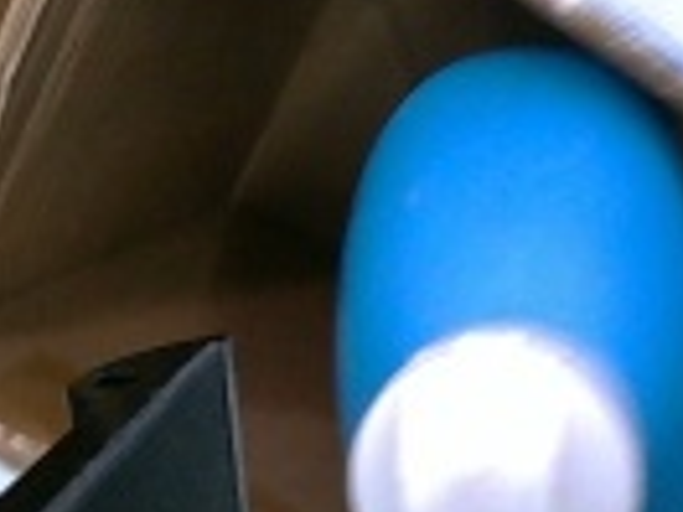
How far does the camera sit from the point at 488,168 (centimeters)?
14.8 centimeters.
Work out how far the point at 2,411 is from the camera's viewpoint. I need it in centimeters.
17.6 centimeters.
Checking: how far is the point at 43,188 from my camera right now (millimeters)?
192 millimeters.
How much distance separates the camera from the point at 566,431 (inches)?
4.6 inches.
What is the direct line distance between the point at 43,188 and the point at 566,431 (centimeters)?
10.7 centimeters.
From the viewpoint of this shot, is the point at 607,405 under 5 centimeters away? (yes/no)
No.
